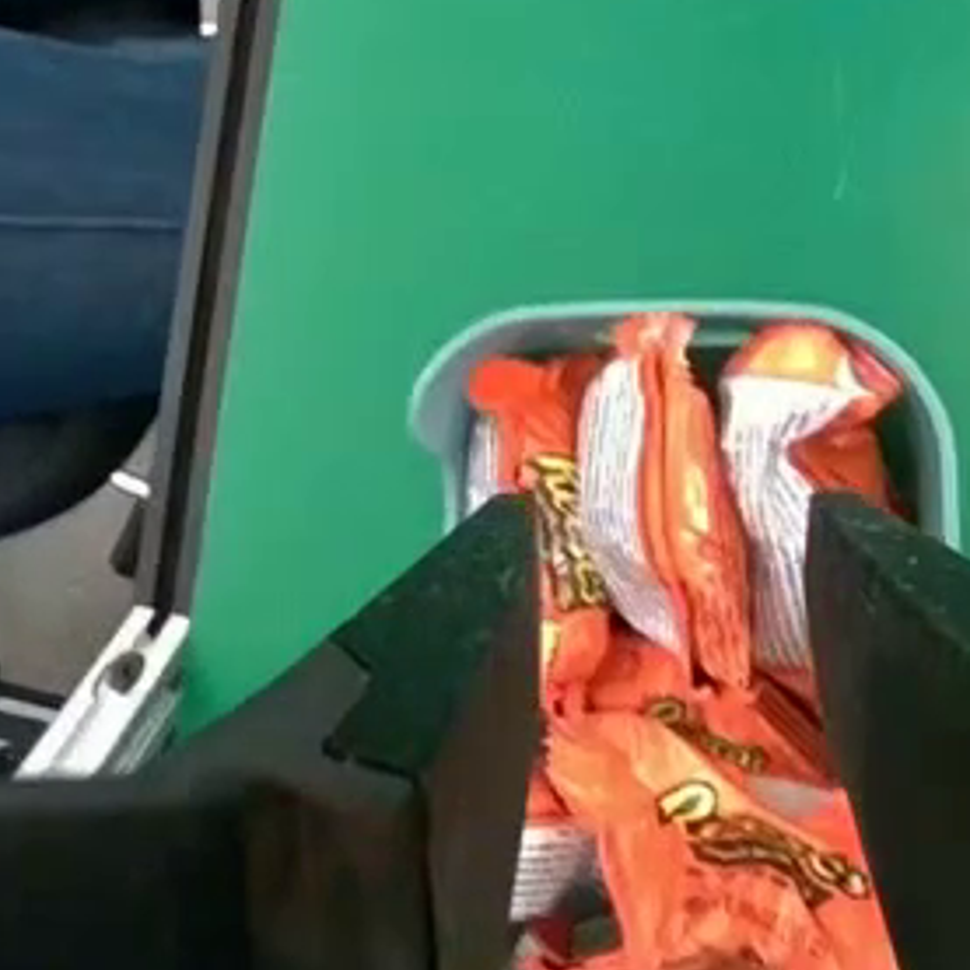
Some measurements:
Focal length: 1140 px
1. Can u tell how long the orange candy packet seen at (663, 527) is
Use a full sentence.
The overall length of the orange candy packet seen at (663, 527) works out to 6.2 cm.
2. Give your best guess for how wide the orange candy packet seen at (663, 527) is. Use a full sentence.
Width-wise, the orange candy packet seen at (663, 527) comes in at 2.7 cm.
